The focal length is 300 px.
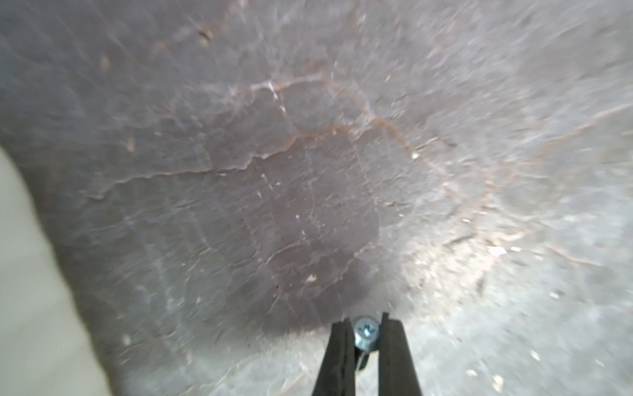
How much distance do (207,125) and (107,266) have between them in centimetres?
5.9

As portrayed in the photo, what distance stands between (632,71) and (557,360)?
0.363ft

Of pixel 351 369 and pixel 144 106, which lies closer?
pixel 351 369

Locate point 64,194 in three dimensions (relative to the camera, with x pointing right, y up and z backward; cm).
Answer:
(-8.2, 0.2, -11.3)

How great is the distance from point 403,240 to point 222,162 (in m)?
0.069

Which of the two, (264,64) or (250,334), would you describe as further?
(250,334)

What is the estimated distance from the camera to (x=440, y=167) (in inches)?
3.95

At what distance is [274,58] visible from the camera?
0.098m

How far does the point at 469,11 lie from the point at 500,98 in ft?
0.097

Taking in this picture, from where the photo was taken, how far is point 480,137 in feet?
0.318

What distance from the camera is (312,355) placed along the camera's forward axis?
12.0 centimetres

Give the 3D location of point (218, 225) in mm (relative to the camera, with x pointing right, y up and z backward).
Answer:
(-33, -8, -111)

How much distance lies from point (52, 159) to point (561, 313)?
7.59 inches

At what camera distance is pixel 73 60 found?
0.103 metres

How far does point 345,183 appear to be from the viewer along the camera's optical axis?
0.104 meters

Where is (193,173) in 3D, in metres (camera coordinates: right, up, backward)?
(-0.041, 0.008, -0.108)

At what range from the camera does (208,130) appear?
10.4 cm

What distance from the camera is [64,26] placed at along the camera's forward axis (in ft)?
0.331

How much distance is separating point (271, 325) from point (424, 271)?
61mm

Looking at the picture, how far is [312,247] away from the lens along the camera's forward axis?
11.0 centimetres
